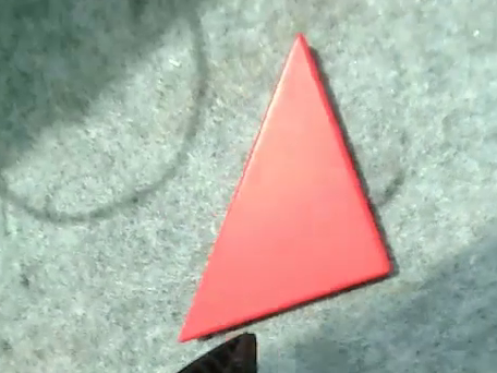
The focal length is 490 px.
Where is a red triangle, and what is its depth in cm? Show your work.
Location: (298, 241)
Endpoints: (238, 186), (381, 242)
Apparent size = √((381 - 238)² + (242 - 186)²) = 154 px
Physical size ≈ 4.3 cm
Depth = focal length · physical size / apparent size = 490 · 4.3 / 154 = 13.7 cm
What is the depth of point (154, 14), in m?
0.148
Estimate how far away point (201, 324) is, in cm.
14.9
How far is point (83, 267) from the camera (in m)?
0.163
